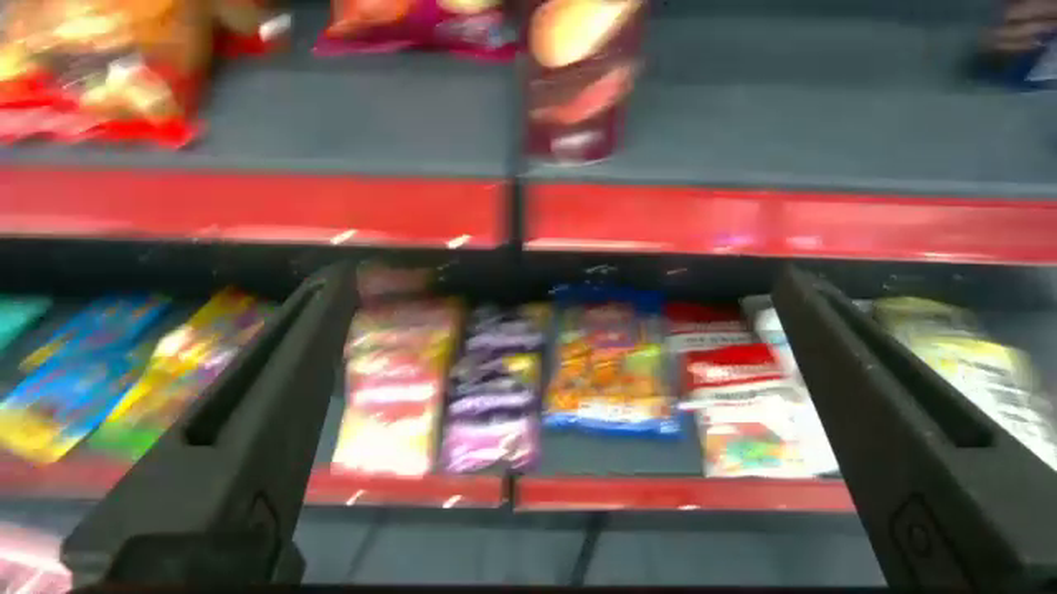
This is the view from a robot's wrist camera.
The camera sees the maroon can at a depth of 296 mm.
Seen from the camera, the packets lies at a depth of 685 mm.
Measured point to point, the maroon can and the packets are 460 mm apart.
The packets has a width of 117 mm.
